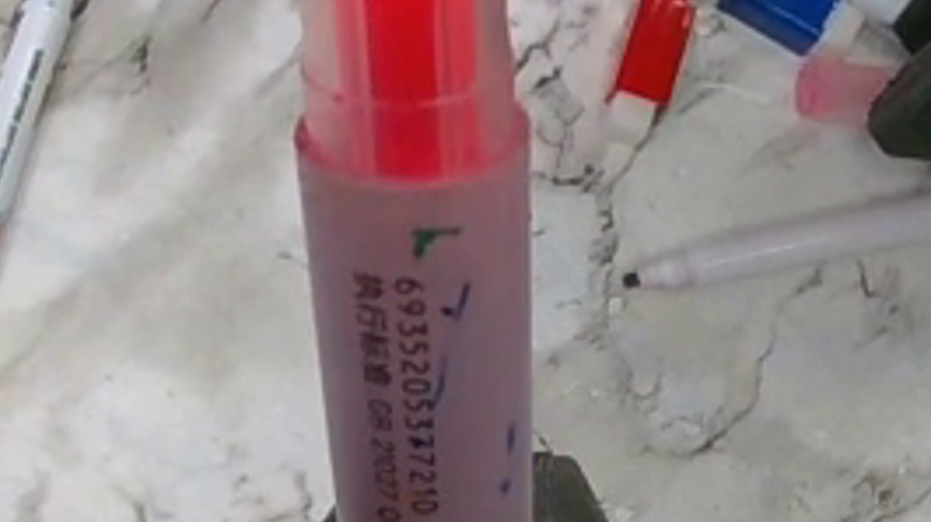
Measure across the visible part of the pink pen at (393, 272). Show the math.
Actual size: about 1.0 cm
Endpoints: (314, 274), (528, 271)
Size in the image = sqrt((528 - 314)^2 + (274 - 271)^2) = 214 px
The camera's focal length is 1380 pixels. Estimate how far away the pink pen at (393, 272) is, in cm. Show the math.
Distance = focal length * actual size / size in the image = 1380 * 1.0 / 214 = 6.4 cm
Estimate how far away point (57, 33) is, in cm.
27.6
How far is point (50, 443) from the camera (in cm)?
27.1
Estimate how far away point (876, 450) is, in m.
0.298
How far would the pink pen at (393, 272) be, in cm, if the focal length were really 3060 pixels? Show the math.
Distance = focal length * actual size / size in the image = 3060 * 1.0 / 214 = 14.3 cm
